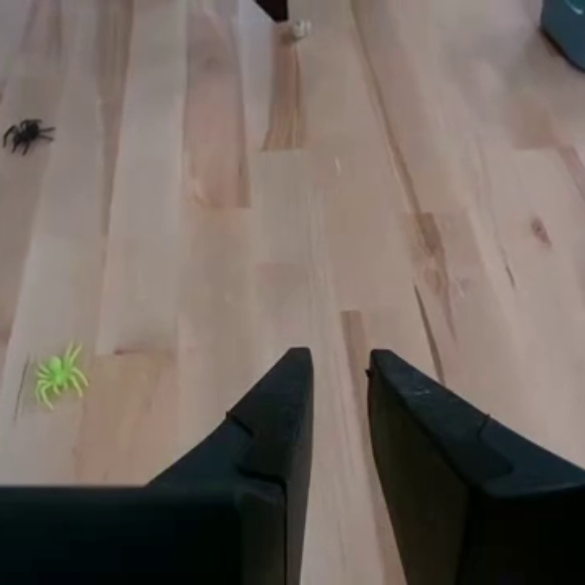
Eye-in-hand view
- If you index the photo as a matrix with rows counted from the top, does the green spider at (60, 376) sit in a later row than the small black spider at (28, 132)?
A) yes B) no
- A) yes
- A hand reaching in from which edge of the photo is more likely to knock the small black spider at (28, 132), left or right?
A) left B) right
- A) left
